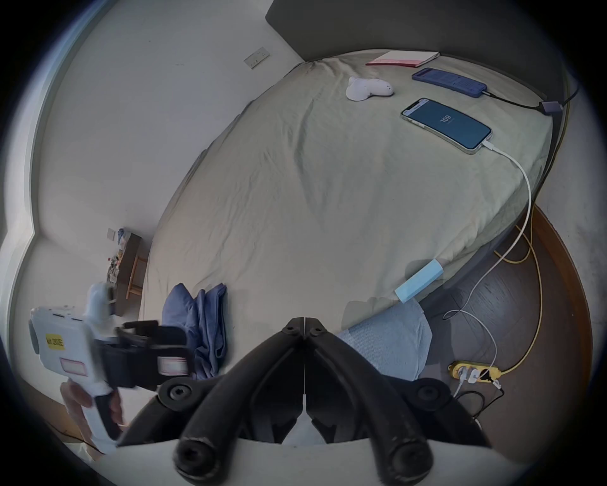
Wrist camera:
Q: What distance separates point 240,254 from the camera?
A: 33 centimetres.
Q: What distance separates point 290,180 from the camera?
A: 33 centimetres.
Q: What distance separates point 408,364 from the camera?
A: 14 centimetres.
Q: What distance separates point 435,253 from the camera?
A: 15 centimetres.
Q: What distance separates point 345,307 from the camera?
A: 18 centimetres.
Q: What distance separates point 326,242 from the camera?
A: 23 centimetres.
